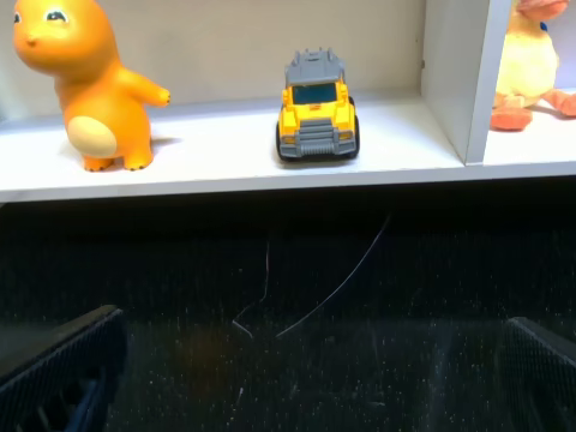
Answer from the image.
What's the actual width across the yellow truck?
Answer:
Roughly 5.3 cm
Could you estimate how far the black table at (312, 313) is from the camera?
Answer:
Roughly 30.0 cm
